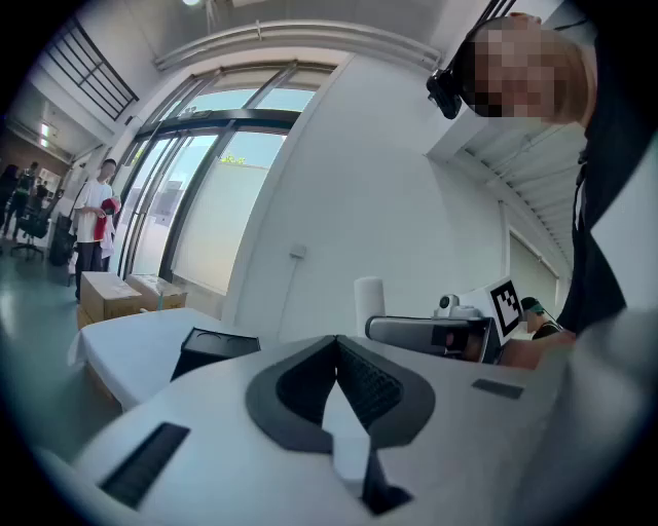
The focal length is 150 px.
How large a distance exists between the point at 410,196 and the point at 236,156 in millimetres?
1778

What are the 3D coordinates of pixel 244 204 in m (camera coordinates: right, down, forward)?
(-0.809, -0.529, 1.290)

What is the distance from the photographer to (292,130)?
102.6 cm

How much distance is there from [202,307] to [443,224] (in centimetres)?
238.6

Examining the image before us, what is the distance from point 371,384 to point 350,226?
0.977m

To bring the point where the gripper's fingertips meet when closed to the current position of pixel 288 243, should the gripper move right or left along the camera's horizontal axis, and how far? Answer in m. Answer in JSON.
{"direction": "left", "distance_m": 0.276}

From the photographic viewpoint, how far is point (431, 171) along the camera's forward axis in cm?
110.7

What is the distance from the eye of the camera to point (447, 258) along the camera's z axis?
1040 millimetres

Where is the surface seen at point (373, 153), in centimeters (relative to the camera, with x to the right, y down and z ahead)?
(33.9, -86.3, 106.9)

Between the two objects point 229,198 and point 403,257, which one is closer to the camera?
point 403,257

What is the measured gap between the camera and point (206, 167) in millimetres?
1248

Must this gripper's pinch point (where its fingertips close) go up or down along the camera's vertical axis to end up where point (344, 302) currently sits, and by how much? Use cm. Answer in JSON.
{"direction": "down", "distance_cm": 20.3}

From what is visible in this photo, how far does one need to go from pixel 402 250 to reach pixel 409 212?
30.1 cm

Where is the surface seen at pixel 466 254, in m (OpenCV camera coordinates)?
(1.134, -0.062, 1.063)

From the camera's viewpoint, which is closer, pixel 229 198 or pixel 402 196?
pixel 402 196

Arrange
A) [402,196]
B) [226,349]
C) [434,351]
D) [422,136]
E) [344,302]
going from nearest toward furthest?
[434,351] < [226,349] < [344,302] < [402,196] < [422,136]

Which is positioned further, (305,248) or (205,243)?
(205,243)

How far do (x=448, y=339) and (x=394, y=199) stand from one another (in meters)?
1.116

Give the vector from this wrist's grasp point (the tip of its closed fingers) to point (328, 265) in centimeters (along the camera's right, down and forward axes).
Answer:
(-2.4, -2.9, 84.9)

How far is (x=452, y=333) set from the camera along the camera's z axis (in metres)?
0.120

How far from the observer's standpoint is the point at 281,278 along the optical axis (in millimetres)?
927

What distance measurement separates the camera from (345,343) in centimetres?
9.5

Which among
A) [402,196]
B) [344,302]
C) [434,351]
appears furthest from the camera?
[402,196]

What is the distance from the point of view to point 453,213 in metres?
1.087

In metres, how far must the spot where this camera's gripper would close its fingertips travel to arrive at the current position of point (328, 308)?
0.858

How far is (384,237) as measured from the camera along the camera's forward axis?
3.302ft

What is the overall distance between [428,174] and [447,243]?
24.42 inches
